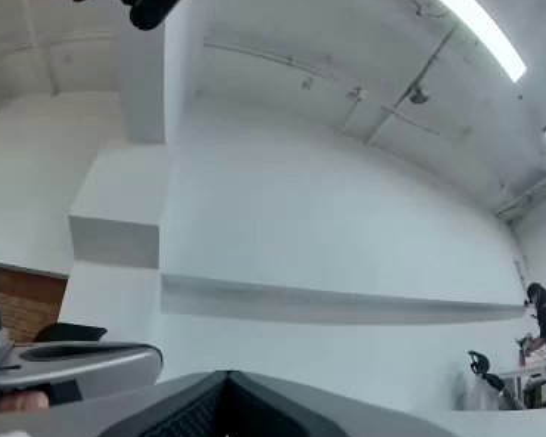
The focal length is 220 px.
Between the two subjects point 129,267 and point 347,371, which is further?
point 347,371

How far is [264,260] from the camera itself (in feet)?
3.70

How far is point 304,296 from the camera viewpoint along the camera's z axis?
1.26m

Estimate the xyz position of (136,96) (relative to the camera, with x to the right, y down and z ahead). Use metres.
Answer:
(-0.628, -0.618, 0.924)

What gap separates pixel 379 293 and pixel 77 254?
166.8 centimetres

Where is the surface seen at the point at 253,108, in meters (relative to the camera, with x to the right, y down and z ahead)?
(-0.160, -1.006, 1.993)

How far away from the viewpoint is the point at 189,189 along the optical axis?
122.9 centimetres

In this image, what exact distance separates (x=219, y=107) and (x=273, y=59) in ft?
1.96

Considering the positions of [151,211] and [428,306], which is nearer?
[151,211]

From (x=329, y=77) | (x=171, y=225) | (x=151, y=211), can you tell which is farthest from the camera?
(x=329, y=77)

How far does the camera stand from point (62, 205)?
1054 mm

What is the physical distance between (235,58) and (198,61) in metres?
0.30

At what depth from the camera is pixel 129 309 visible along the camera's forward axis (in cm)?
75.1

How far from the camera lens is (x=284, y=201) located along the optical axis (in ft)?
4.67

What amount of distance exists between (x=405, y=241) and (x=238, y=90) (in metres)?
1.87

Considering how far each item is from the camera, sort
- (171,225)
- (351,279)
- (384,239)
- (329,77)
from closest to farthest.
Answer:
(171,225) < (351,279) < (384,239) < (329,77)

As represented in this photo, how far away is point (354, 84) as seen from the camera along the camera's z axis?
189.8 cm

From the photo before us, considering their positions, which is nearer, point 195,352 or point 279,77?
point 195,352

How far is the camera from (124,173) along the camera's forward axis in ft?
3.03

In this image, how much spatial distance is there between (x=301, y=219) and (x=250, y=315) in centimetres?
65.2

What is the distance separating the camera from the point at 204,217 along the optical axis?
3.786 ft

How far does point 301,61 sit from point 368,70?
0.64 meters

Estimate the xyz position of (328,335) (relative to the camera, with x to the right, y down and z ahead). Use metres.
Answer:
(0.339, 0.664, 1.175)
